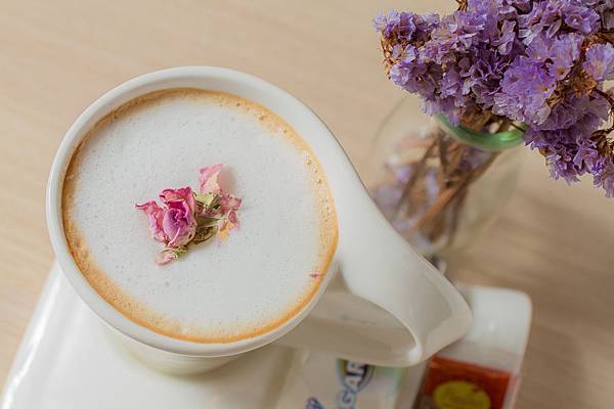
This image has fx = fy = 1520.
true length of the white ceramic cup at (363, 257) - 0.140 meters
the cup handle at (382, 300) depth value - 0.472 meters
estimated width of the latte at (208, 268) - 0.086 meters
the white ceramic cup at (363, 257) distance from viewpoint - 0.468 meters
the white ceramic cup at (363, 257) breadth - 0.080 meters
